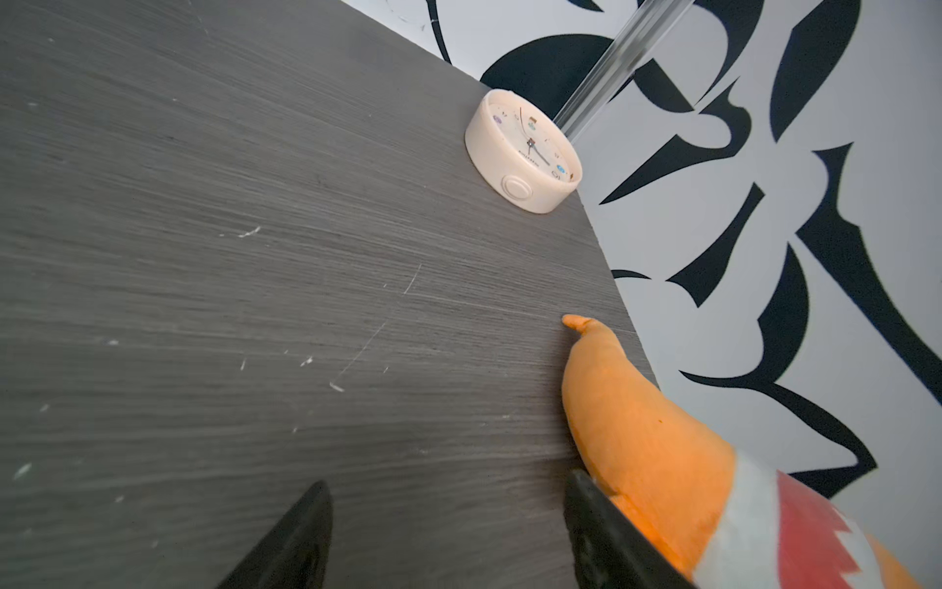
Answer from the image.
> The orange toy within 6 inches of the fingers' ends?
yes
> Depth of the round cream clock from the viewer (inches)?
About 11.9 inches from the camera.
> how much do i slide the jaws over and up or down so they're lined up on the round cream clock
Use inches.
It needs 2.1 inches right and 2.5 inches up.
